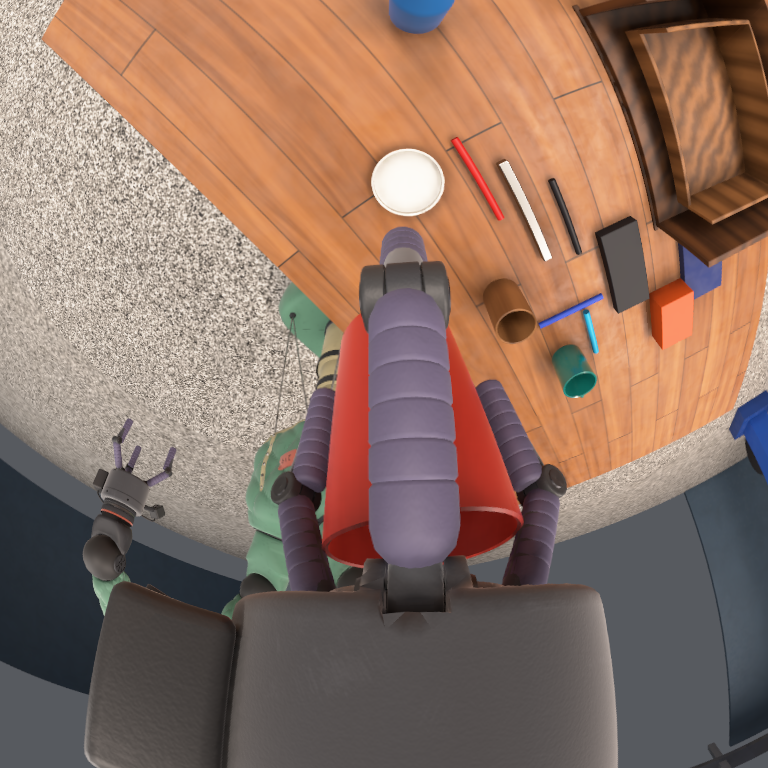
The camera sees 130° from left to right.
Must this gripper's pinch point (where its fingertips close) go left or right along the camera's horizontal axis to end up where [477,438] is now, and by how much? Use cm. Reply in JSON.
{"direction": "right", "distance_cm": 1.8}

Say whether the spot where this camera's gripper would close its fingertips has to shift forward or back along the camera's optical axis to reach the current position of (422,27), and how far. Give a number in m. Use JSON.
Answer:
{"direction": "forward", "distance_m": 0.094}

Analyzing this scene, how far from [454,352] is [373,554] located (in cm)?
8.7

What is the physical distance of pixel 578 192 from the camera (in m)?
0.402

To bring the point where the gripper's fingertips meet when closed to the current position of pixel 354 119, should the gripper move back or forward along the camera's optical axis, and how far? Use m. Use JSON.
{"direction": "forward", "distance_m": 0.218}

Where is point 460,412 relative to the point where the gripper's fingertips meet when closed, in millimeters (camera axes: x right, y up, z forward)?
(13, -17, -28)

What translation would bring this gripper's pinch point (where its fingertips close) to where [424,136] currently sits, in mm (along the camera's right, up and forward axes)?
(44, 322, 235)

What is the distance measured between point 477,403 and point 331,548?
0.234 feet

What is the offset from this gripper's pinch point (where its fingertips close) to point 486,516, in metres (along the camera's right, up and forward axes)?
(0.029, -0.059, -0.012)

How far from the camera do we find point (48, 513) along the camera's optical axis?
4365 mm

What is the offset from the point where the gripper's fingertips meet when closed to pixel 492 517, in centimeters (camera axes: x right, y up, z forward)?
(3.1, -5.9, -1.5)

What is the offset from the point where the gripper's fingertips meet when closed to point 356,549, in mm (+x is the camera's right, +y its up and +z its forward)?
(-21, -71, -13)

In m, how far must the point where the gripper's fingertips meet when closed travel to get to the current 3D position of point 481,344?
0.537

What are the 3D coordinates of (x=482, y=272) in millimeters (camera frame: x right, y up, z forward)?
(162, 183, 521)

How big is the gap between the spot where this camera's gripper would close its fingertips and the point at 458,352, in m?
0.022

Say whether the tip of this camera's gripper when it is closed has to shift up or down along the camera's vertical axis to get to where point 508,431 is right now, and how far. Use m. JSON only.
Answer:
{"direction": "down", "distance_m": 0.026}

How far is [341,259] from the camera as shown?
0.510m

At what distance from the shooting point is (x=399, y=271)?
0.059 metres

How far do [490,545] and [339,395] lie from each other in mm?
81

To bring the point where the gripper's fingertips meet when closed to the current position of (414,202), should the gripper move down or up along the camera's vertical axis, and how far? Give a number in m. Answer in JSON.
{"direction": "up", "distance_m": 0.252}
